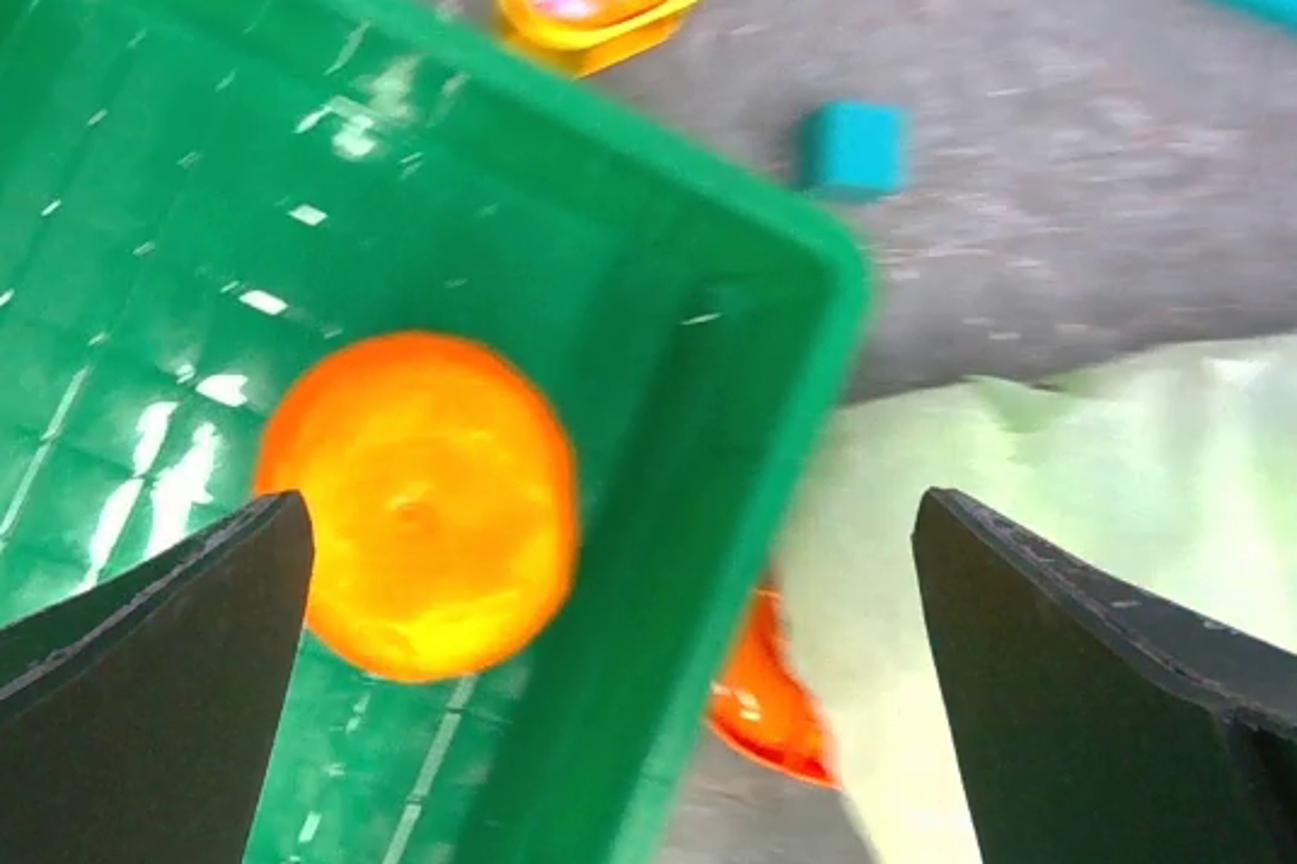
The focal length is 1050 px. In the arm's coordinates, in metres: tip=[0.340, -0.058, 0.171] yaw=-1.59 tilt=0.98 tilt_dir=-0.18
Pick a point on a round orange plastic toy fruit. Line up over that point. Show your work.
Round orange plastic toy fruit: pixel (419, 451)
Where the gripper would land: (515, 502)
Offset right in the picture ≈ -0.022 m
Offset up in the picture ≈ 0.012 m
Picture right, in the arm's axes = (cos(yaw), sin(yaw)) = (cos(-1.59), sin(-1.59)) = (-0.019, -1.000)
Picture up, in the arm's axes = (-sin(yaw), cos(yaw)) = (1.000, -0.019)
Move = offset right × picture right + offset up × picture up = -0.022 × (-0.019, -1.000) + 0.012 × (1.000, -0.019) = (0.012, 0.022) m
Goal = tip + move = (0.340, -0.058) + (0.012, 0.022) = (0.352, -0.036) m
Distance to move = √(0.012² + 0.022²) = 0.025 m
Lined up to begin with (within 0.02 m)? 0.025 ≥ 0.02, so no
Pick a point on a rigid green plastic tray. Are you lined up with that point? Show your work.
Rigid green plastic tray: pixel (107, 160)
Where the gripper would land: (515, 502)
Offset right in the picture ≈ -0.104 m
Offset up in the picture ≈ 0.090 m
Picture right, in the arm's axes = (cos(yaw), sin(yaw)) = (cos(-1.59), sin(-1.59)) = (-0.019, -1.000)
Picture up, in the arm's axes = (-sin(yaw), cos(yaw)) = (1.000, -0.019)
Move = offset right × picture right + offset up × picture up = -0.104 × (-0.019, -1.000) + 0.090 × (1.000, -0.019) = (0.092, 0.102) m
Goal = tip + move = (0.340, -0.058) + (0.092, 0.102) = (0.432, 0.044) m
Distance to move = √(0.092² + 0.102²) = 0.137 m
Lined up (within 0.02 m)? 0.137 ≥ 0.02, so no
